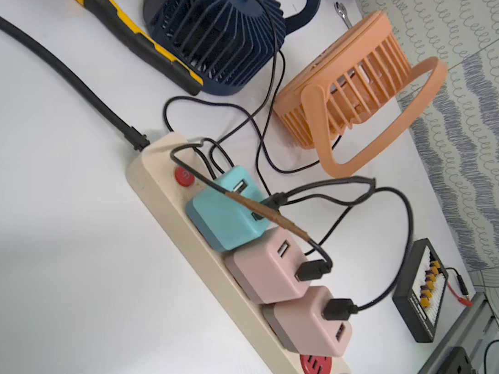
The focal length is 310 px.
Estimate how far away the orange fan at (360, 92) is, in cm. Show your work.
Physical size: about 9.6 cm
Opposite edges: (323, 52), (399, 134)
Size in pixels = sqrt((399 - 323)^2 + (134 - 52)^2) = 112 px
Depth = focal length * physical size / size in pixels = 310 * 9.6 / 112 = 26.6 cm
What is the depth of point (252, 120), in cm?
33.4
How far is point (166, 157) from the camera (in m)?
0.219
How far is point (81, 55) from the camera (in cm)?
23.8
